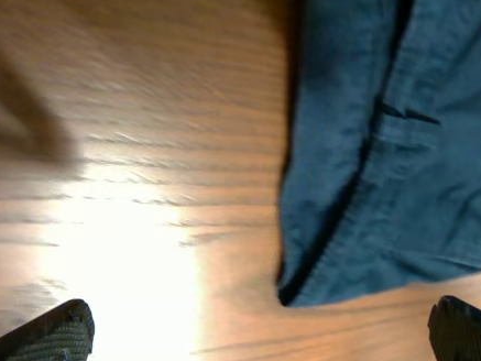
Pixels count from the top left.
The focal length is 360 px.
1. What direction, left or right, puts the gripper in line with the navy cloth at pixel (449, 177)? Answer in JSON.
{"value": "right"}
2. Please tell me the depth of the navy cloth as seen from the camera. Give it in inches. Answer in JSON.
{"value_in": 8}
